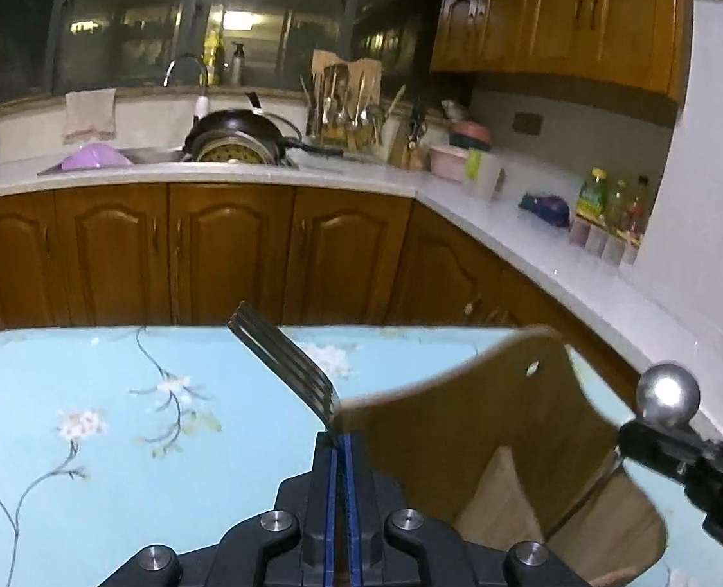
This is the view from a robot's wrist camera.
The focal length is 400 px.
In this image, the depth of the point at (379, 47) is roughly 1.519 meters.
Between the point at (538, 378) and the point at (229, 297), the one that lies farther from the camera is the point at (229, 297).
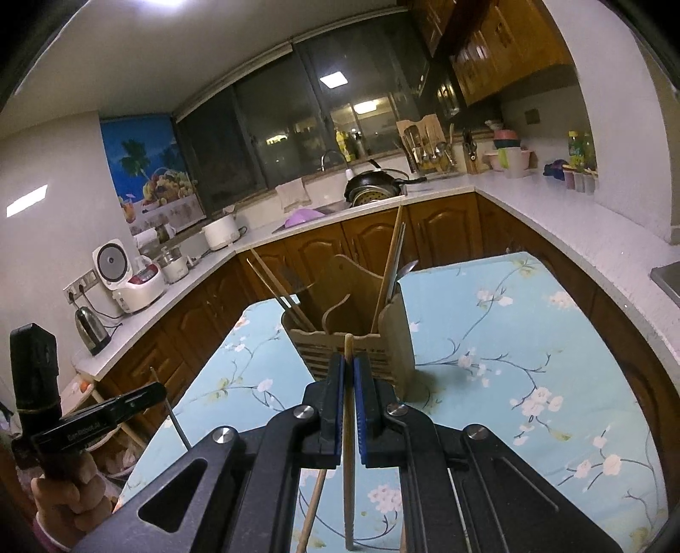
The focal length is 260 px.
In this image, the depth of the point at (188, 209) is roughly 1.926 meters.
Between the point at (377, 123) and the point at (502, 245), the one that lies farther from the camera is the point at (377, 123).
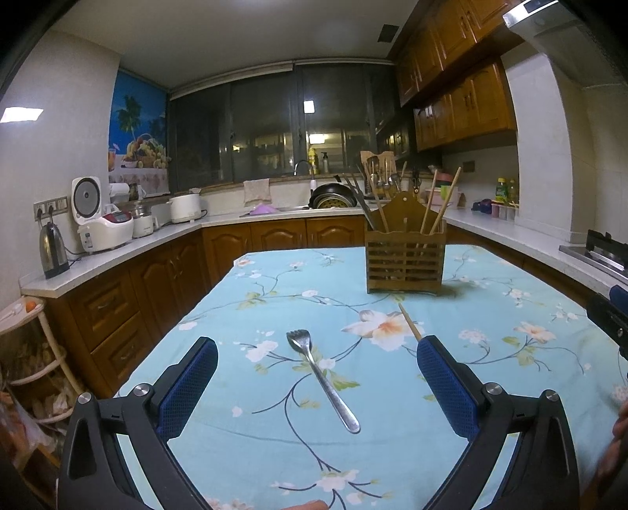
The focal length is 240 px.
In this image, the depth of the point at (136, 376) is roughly 0.224 meters.
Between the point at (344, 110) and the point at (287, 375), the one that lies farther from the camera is the point at (344, 110).
